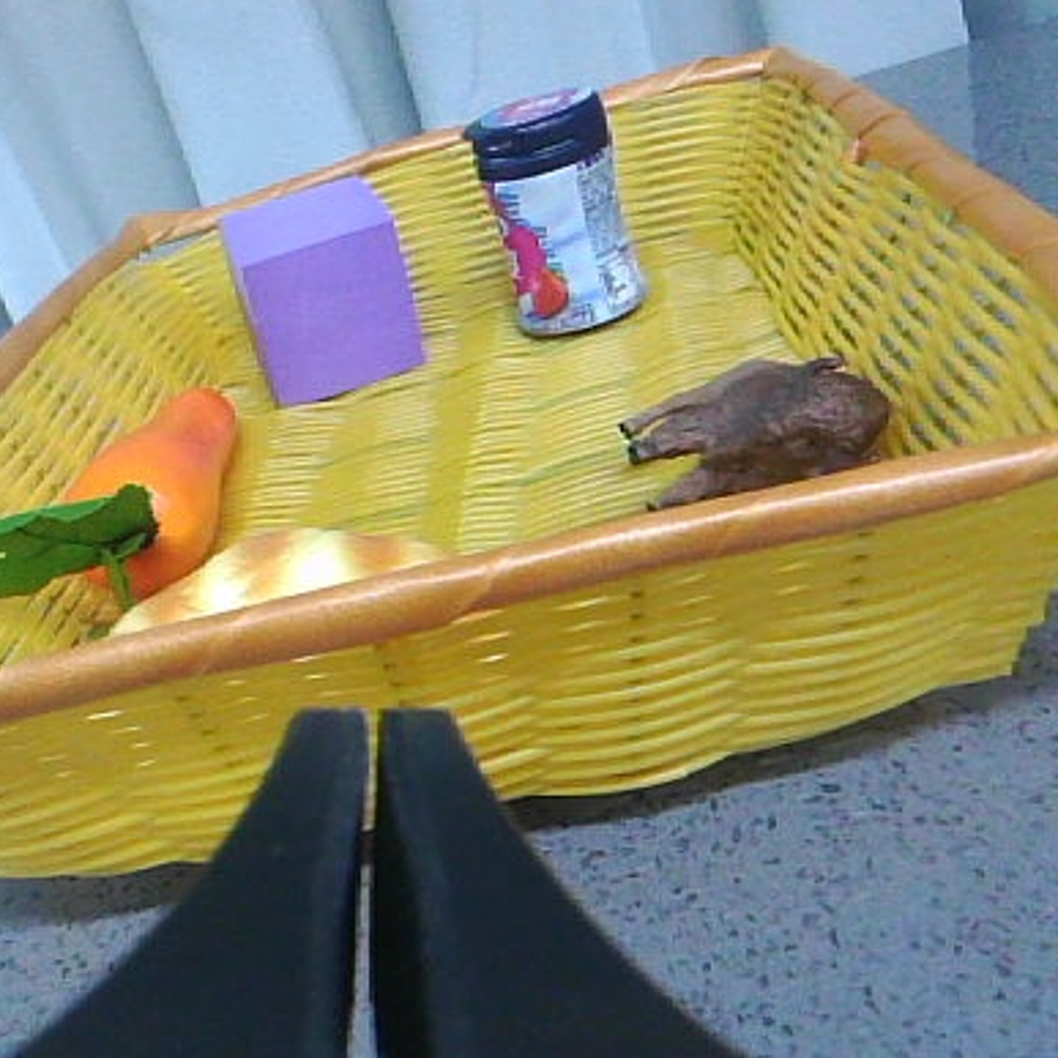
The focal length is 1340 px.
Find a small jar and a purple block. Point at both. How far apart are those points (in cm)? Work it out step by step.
Small jar: at (545, 148), depth ≈ 45.1 cm
Purple block: at (318, 266), depth ≈ 47.0 cm
Offset across the image ≈ 8.5 cm
Depth offset = 47.0 - 45.1 = 1.9 cm
Straight-line distance = sqrt(offset across the image^2 + depth offset^2) = sqrt(8.5^2 + 1.9^2) = 8.7 cm
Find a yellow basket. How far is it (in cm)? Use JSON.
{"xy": [611, 646], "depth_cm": 22.7}
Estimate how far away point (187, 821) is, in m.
0.262
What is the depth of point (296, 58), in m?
0.699
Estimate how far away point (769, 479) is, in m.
0.311
